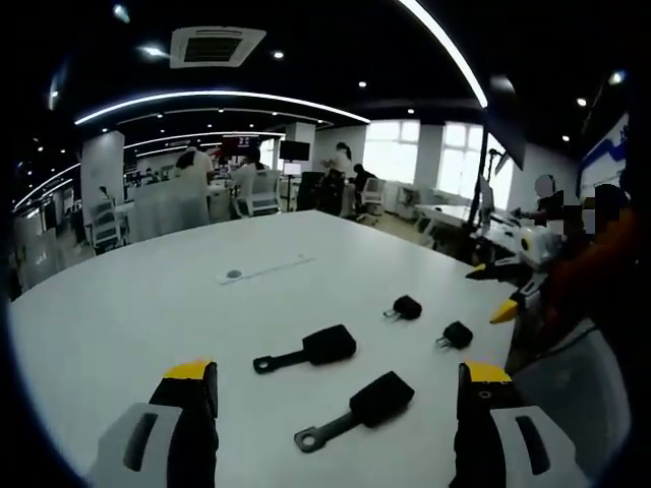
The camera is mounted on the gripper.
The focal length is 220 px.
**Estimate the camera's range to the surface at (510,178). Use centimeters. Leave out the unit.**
285.6

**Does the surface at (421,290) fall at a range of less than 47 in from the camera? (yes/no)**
Yes.

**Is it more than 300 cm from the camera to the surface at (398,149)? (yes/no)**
Yes.

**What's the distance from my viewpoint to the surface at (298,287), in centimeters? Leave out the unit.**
49.8

